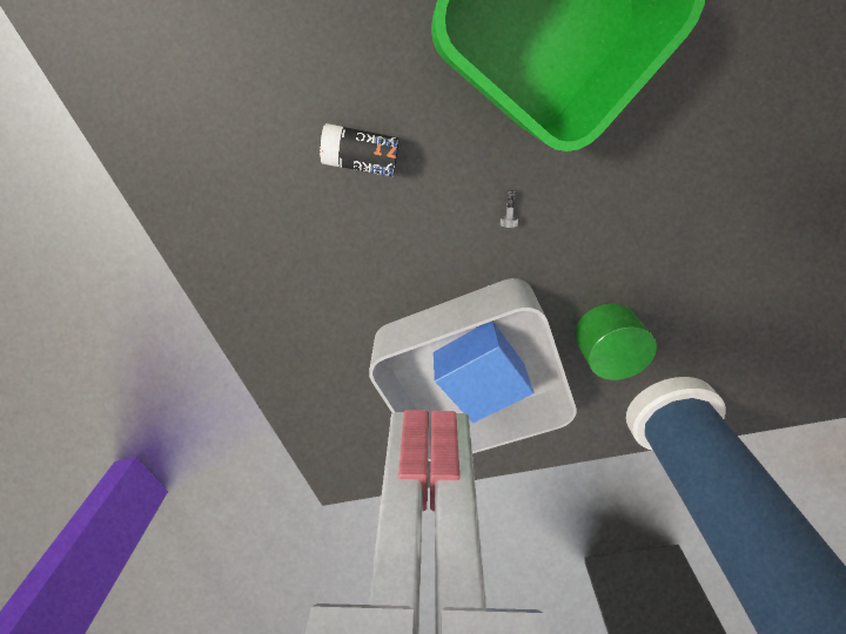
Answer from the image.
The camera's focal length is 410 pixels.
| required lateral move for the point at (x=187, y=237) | left |
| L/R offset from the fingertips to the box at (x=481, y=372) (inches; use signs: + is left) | -1.7 |
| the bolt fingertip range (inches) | 8.4 |
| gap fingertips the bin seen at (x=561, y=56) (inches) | 10.0 |
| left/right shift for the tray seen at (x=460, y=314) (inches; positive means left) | -0.9 |
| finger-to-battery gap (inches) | 8.0 |
